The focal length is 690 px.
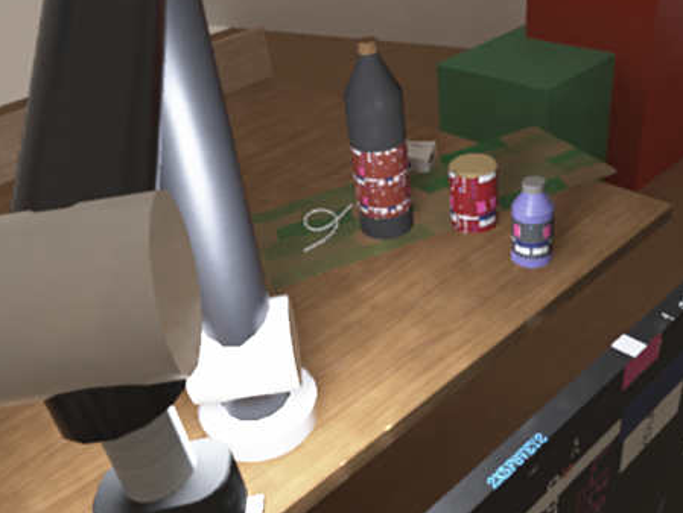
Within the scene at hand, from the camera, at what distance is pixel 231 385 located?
2.386 ft

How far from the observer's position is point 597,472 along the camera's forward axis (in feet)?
1.933

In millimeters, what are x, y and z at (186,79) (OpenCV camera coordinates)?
(-131, -149, 581)

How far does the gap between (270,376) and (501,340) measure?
32.5 cm

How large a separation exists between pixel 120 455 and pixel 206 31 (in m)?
0.360

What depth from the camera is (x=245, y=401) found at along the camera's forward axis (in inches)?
29.87

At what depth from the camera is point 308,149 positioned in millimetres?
1435

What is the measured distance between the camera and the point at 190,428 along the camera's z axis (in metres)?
0.828

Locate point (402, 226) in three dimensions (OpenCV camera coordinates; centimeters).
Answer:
(9.8, -4.9, 110.8)

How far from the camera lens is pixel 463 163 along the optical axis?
1059 mm

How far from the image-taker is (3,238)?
34.5 centimetres

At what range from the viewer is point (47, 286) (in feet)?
1.092

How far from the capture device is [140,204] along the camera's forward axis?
13.96 inches

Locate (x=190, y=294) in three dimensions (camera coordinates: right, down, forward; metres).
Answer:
(-0.089, 0.023, 0.410)

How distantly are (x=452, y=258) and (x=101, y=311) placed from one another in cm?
77.2
